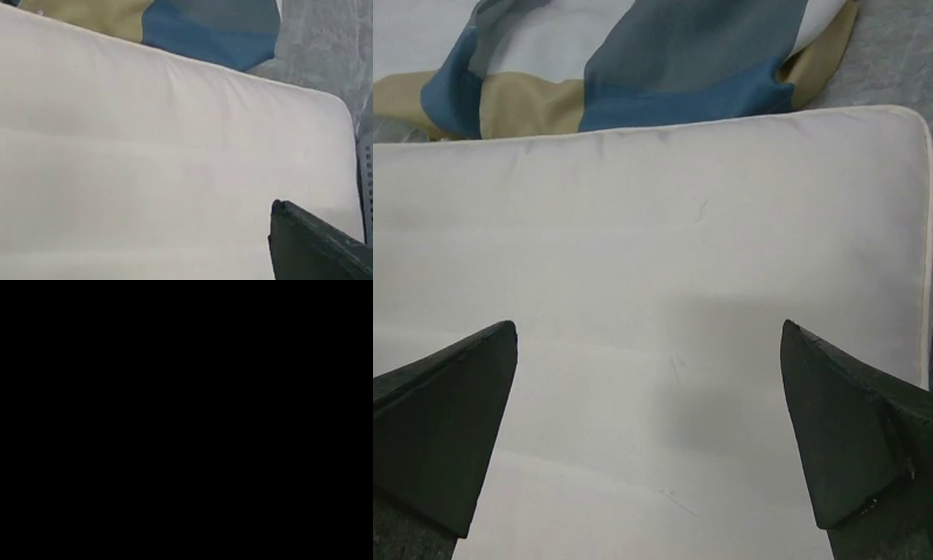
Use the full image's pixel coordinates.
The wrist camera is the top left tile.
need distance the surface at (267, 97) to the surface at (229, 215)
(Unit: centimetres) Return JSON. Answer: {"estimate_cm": 10.6}
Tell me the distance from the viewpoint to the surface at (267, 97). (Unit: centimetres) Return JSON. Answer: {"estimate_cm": 42.7}
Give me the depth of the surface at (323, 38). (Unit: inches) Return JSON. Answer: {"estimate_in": 25.5}
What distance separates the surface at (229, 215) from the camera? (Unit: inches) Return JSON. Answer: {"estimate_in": 14.9}
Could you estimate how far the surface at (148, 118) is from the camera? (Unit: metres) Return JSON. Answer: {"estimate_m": 0.344}
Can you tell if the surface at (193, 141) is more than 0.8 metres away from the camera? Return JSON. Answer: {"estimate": false}
